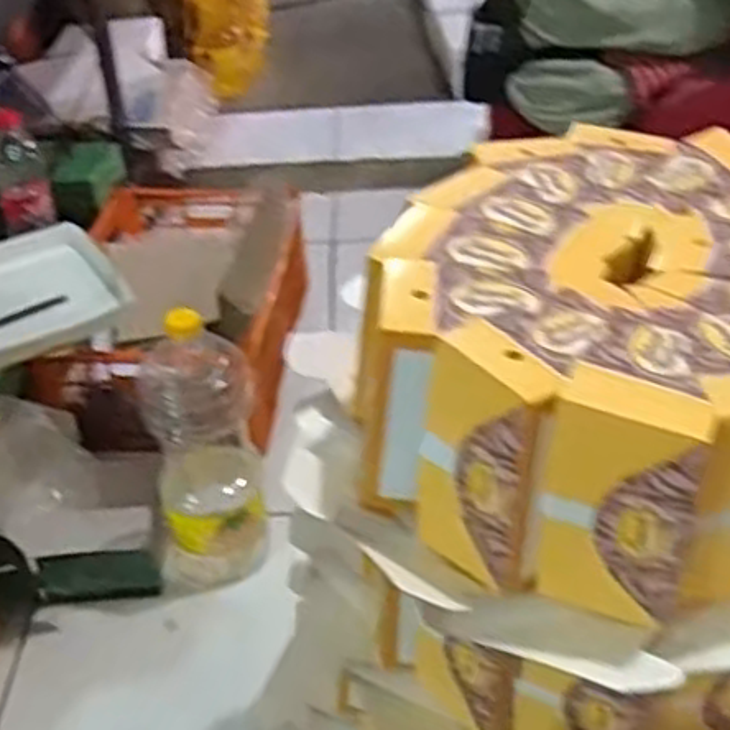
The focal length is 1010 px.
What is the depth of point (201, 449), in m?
0.98
